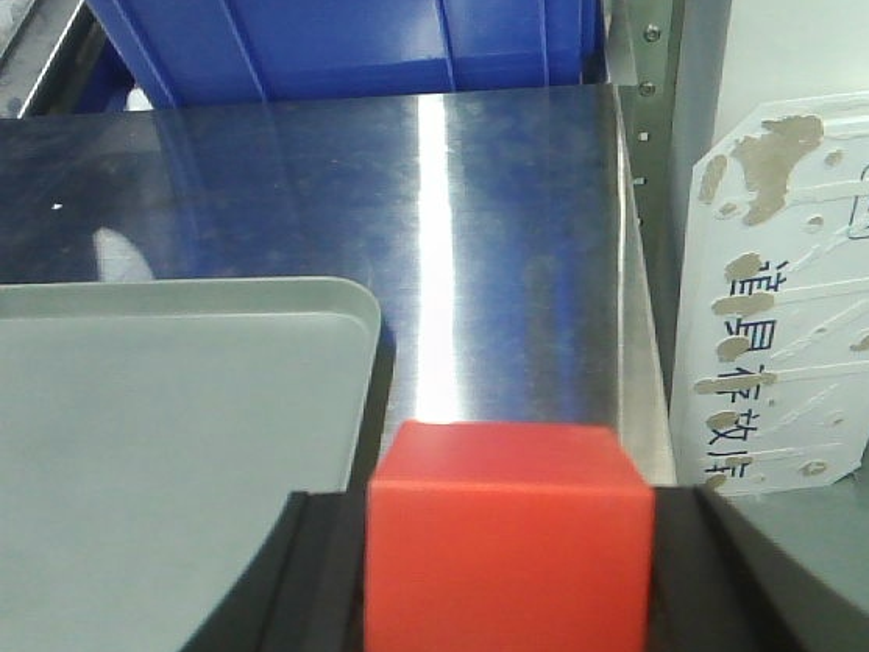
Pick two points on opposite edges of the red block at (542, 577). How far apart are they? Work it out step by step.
Real size ≈ 3.3 cm
Endpoints: (365, 577), (649, 577)
Apparent size = 649 − 365 = 284 px
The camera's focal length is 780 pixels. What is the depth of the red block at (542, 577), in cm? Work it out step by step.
Distance = focal length × real size ÷ apparent size = 780 × 3.3 ÷ 284 = 9.1 cm
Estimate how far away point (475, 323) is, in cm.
37.8
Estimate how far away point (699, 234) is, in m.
0.842
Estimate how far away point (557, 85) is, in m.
0.538
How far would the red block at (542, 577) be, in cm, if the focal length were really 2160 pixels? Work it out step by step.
Distance = focal length × real size ÷ apparent size = 2160 × 3.3 ÷ 284 = 25.1 cm
